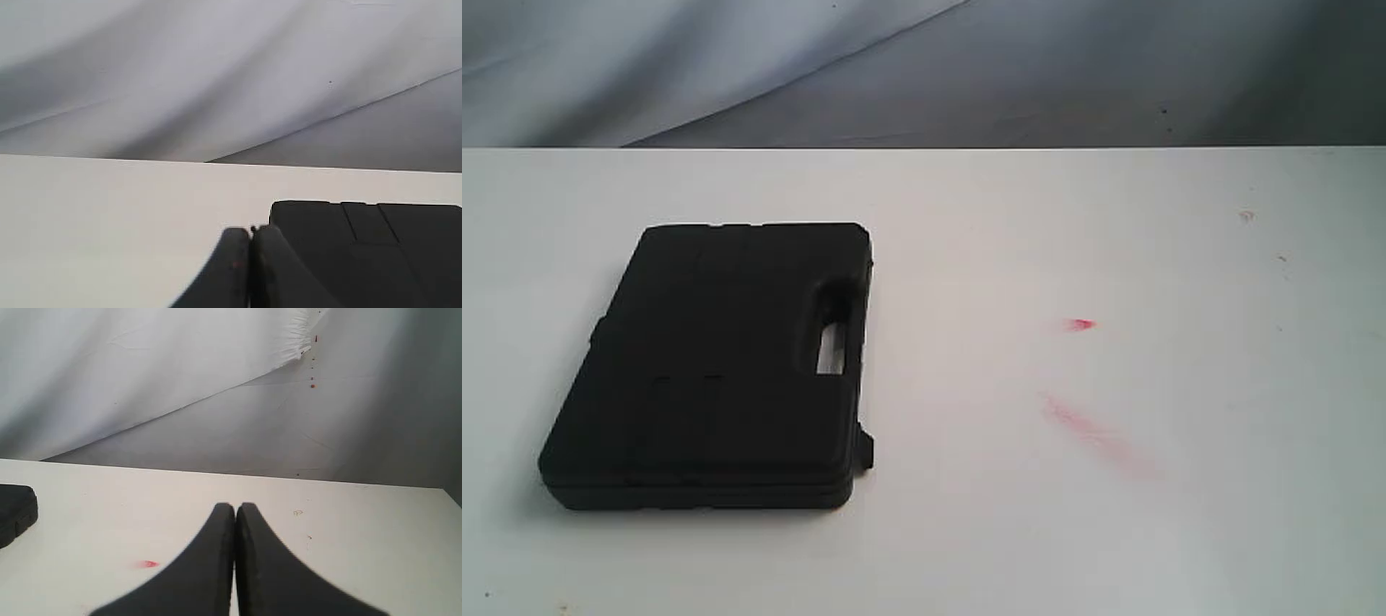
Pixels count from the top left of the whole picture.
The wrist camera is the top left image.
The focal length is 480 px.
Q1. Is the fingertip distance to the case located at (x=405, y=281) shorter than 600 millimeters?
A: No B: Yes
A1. B

